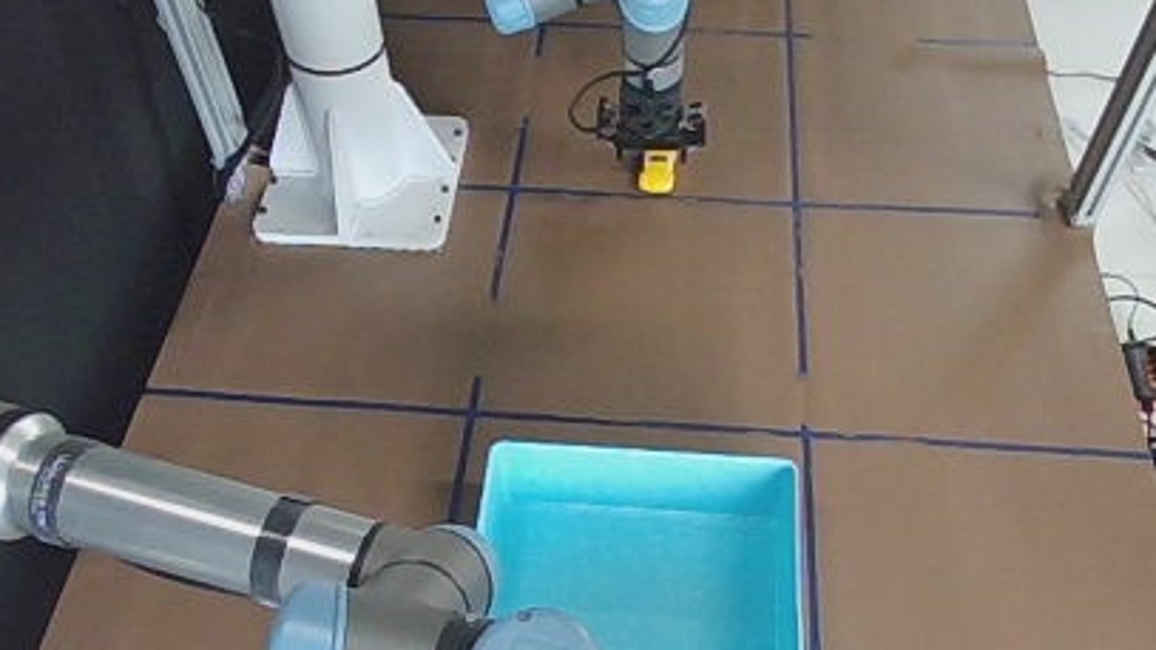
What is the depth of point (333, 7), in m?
1.21
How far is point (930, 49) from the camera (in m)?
1.67
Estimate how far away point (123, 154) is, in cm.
136.7
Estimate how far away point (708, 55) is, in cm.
166.5
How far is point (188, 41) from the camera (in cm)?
129.4
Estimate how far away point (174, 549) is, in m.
0.72
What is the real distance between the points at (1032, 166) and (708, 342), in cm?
58.9
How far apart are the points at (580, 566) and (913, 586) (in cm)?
35.6
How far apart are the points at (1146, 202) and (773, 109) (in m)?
0.59
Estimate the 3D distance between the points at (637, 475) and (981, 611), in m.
0.39
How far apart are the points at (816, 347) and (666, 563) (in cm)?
37.1
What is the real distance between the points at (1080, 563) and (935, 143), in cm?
70.8
